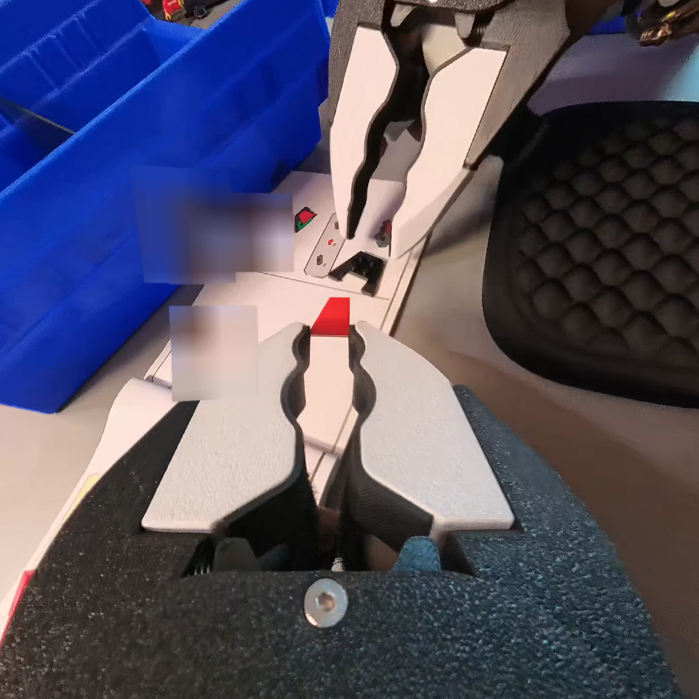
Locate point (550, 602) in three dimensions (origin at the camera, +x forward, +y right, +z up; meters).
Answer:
(0.055, 0.029, -0.037)

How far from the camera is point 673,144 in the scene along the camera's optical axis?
203mm

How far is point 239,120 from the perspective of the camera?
0.21 metres

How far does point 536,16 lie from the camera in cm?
13.6

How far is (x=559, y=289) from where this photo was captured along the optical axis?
0.573 feet

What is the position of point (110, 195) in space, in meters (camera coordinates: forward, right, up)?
(0.167, -0.115, 0.074)

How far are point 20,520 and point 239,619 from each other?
0.21 m

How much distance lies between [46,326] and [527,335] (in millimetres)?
236

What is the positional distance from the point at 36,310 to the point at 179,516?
167 mm

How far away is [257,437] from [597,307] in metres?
0.16

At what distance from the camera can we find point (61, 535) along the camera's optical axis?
59 mm

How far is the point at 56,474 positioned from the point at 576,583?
0.24 meters

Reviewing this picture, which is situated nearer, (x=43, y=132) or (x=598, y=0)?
(x=598, y=0)

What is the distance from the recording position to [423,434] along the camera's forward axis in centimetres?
8.1

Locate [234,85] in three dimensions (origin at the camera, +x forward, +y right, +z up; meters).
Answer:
(0.191, -0.062, 0.141)

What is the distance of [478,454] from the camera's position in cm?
7.7

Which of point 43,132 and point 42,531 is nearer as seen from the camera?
point 42,531

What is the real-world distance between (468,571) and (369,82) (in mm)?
194

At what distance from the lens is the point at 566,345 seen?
16.5cm

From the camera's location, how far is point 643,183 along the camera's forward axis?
7.65 inches
